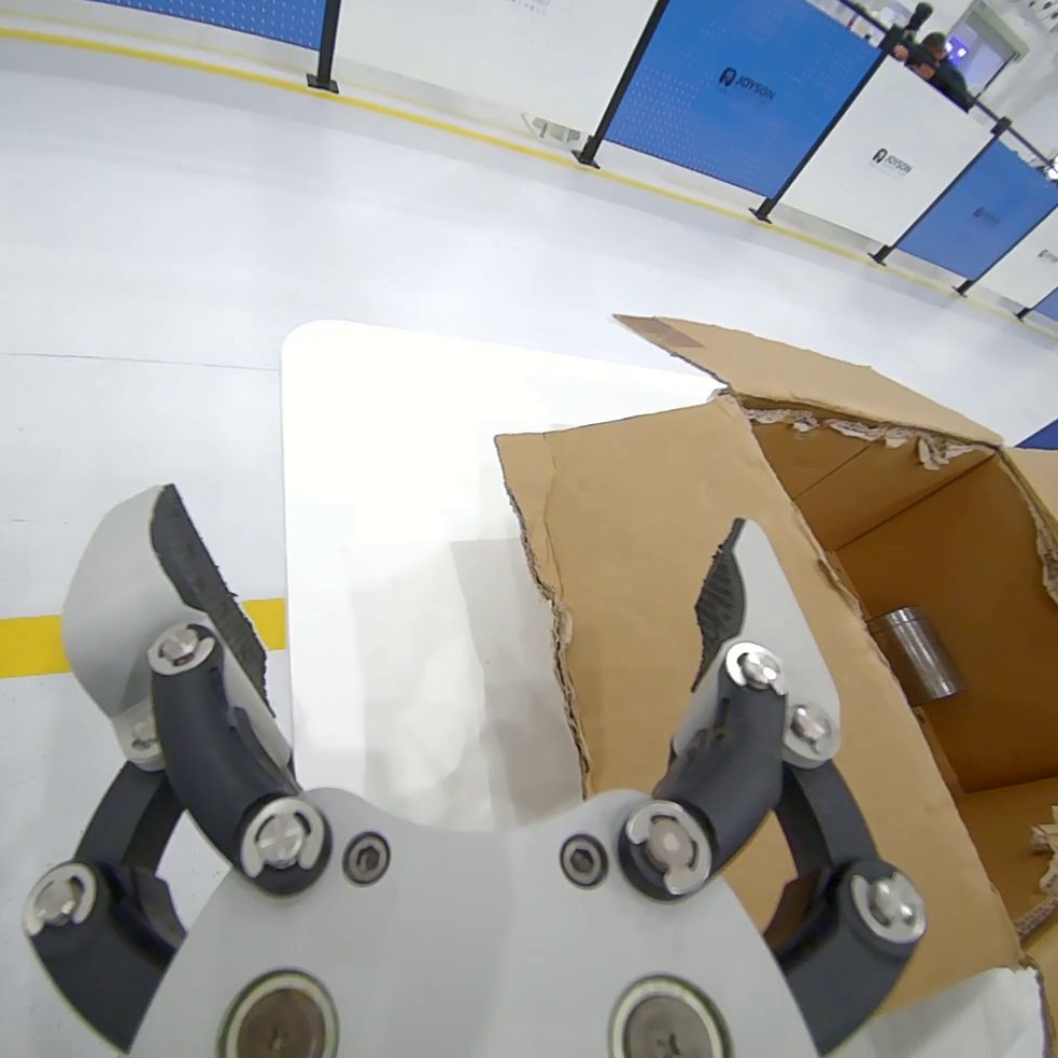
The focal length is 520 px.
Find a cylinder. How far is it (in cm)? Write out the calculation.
Position in the image: (916, 652)
Opposite edges: (891, 612), (940, 699)
Span in pixels = √((940 - 891)² + (699 - 612)²) = 100 px
Physical span ≈ 7.0 cm
Depth = focal length × physical span / span in pixels = 520 × 7.0 / 100 = 36.4 cm
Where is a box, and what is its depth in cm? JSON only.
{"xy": [665, 523], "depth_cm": 21.6}
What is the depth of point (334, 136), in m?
2.00
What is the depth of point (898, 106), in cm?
300.1
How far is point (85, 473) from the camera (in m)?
0.96
